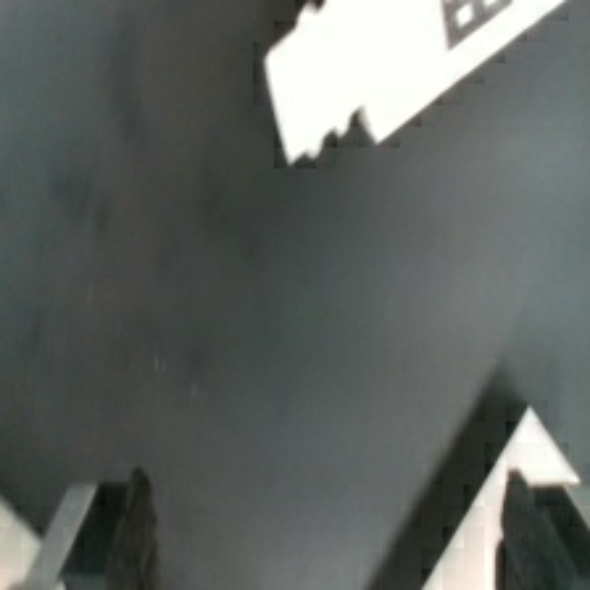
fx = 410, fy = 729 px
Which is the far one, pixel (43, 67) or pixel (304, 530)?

pixel (304, 530)

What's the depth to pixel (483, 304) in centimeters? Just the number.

16.3

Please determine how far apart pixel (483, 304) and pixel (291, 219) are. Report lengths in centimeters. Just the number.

7.7

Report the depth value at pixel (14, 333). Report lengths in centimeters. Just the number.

15.5

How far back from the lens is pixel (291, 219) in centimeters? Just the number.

15.3

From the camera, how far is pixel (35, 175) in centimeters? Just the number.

14.5

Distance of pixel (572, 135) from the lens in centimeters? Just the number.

15.2

